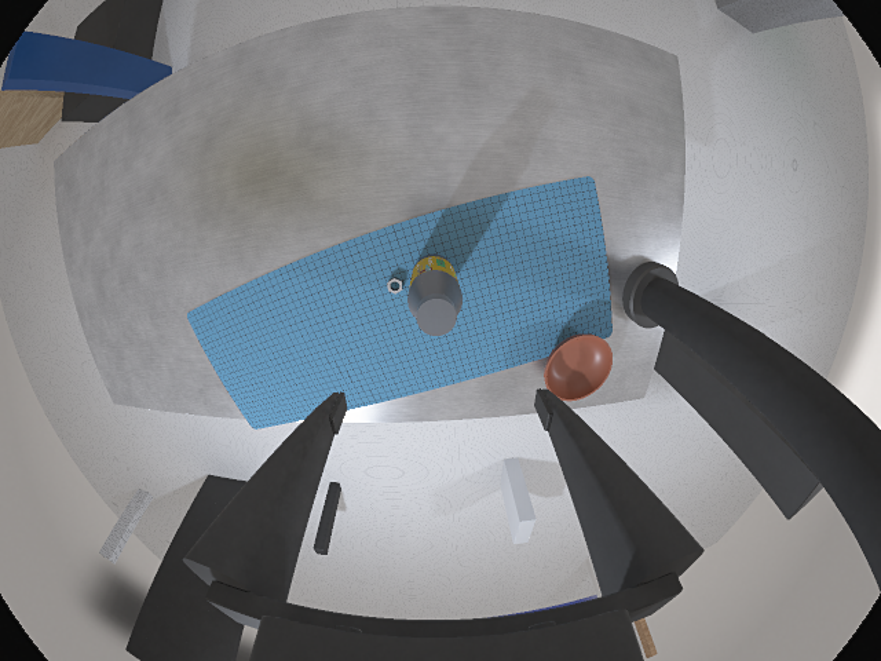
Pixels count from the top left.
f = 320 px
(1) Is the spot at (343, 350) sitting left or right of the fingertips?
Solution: Easy: left.
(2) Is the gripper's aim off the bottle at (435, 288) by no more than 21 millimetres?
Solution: Yes.
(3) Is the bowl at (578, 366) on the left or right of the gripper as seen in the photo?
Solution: I'm going with right.
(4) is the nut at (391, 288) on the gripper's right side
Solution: No.
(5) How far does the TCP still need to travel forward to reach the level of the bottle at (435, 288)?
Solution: Looks like 13.6 centimetres.
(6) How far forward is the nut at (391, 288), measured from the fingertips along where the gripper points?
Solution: Approx. 23.8 centimetres.
